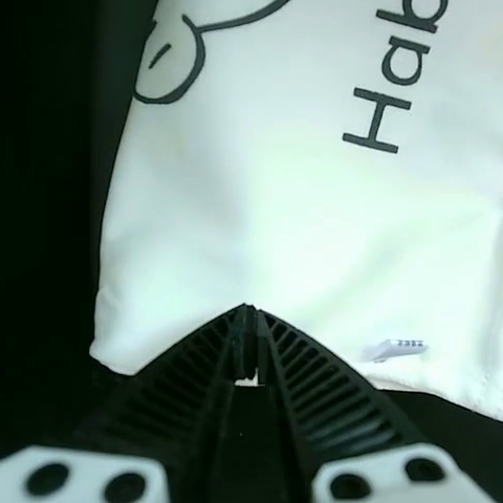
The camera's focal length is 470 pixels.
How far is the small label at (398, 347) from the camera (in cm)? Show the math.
True size ≈ 2.1 cm
Edge pixels: (362, 355), (424, 342)
Size in the image = √((424 − 362)² + (355 − 342)²) = 63 px
Distance from the camera = focal length × true size ÷ size in the image = 470 × 2.1 ÷ 63 = 15.7 cm
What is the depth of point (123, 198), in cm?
14.2
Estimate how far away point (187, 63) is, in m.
0.135
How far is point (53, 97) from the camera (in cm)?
16.8
